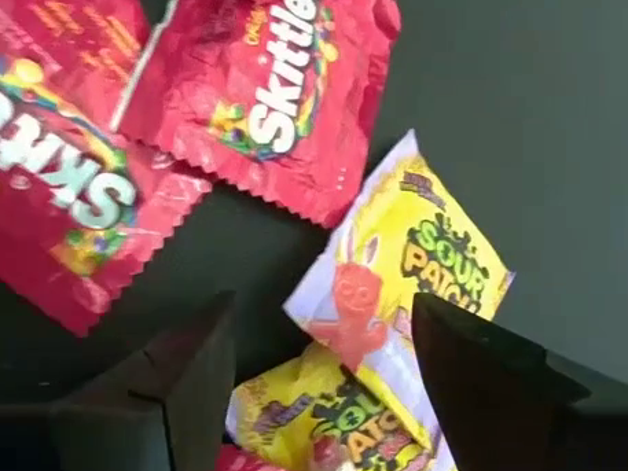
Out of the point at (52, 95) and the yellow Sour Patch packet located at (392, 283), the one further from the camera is the yellow Sour Patch packet located at (392, 283).
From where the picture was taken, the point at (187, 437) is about 2.9 inches away.
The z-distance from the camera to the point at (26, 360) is 3.8 inches.
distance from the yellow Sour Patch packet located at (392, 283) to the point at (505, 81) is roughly 4.3 inches
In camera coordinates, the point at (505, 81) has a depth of 7.4 inches.
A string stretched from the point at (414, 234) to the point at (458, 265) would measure 0.8 inches.
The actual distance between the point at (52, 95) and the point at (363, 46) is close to 3.7 inches.
